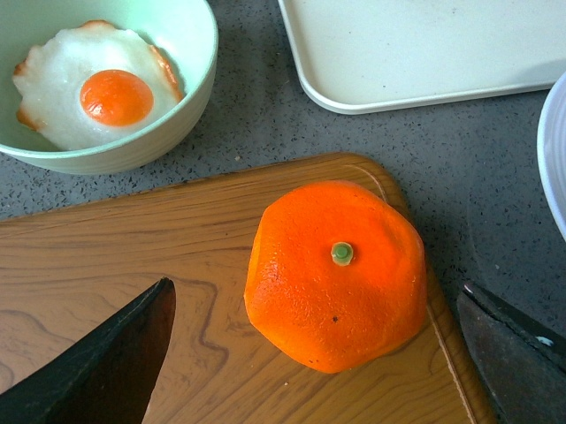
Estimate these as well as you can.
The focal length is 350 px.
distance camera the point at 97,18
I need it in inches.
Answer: 8.4 inches from the camera.
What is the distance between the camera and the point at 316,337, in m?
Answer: About 0.113 meters.
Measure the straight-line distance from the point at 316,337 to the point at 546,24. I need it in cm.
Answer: The distance is about 30.0 centimeters.
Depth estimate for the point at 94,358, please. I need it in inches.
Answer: Maybe 2.7 inches.
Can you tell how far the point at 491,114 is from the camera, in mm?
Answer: 231 millimeters or so.
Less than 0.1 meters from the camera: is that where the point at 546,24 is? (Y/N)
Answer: N.
